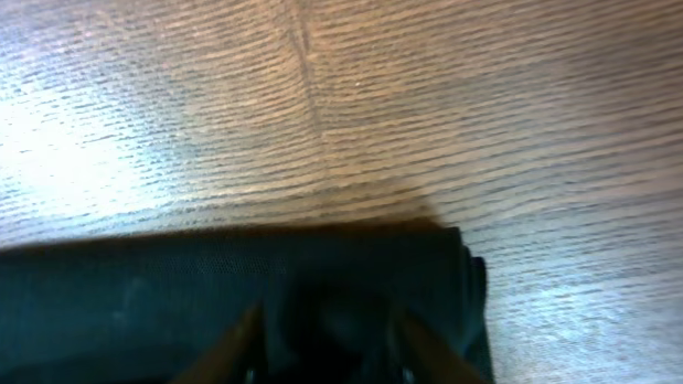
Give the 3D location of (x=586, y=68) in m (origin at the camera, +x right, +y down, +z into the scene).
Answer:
(0.081, -0.041, 0.118)

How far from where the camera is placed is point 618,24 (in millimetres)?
115

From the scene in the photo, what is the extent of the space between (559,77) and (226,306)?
13.9cm

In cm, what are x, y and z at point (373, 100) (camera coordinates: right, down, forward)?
(1.1, -3.1, 12.0)

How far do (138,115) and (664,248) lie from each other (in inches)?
7.58

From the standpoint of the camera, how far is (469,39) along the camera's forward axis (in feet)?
0.380

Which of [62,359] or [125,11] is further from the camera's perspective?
[62,359]

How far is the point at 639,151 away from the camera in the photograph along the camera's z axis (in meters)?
0.124

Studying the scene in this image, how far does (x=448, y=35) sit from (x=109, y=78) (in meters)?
0.113

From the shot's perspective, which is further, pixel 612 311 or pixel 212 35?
pixel 612 311

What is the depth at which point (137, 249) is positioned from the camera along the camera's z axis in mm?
127

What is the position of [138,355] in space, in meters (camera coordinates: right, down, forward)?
(-0.077, 0.062, 0.134)

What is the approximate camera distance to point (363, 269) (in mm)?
126

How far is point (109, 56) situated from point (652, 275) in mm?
207

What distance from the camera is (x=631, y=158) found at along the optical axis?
0.407 feet

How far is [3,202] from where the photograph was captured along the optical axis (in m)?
0.126

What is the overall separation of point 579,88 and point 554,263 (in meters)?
0.062

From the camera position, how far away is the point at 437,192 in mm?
126

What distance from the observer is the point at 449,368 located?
0.062 metres

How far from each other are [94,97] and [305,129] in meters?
0.072
